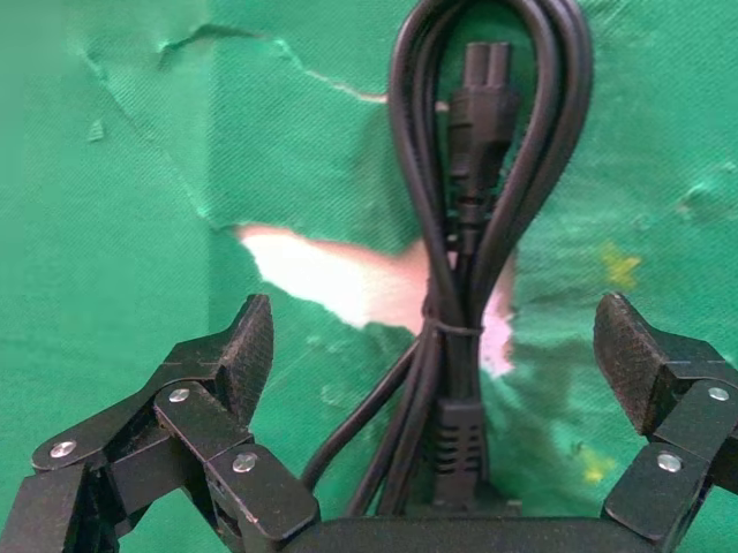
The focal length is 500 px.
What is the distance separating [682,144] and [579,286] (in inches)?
2.50

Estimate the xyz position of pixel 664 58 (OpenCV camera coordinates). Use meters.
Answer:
(0.107, -0.079, 0.174)

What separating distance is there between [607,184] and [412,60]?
8.6 centimetres

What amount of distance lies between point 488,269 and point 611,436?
0.094 metres

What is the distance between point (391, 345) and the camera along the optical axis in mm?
221

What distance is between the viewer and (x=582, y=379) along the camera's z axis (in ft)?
0.655

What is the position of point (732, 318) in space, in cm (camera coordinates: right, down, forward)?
(13.9, 1.6, 18.1)

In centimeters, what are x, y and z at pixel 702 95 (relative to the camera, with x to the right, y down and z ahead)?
(12.0, -6.6, 17.2)

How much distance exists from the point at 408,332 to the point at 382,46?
119 millimetres

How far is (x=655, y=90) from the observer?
17.6 centimetres

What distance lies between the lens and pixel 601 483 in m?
0.207

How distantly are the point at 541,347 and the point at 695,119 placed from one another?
0.103 meters

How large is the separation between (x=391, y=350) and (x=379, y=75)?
0.380ft

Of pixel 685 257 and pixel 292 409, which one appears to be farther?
pixel 292 409

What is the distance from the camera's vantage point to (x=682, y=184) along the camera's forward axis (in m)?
0.178

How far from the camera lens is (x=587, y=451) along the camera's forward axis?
205 millimetres

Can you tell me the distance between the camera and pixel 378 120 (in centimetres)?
20.7

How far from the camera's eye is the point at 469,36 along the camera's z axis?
187 mm

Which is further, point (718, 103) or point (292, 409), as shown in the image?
point (292, 409)

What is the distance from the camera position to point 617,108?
18.0cm
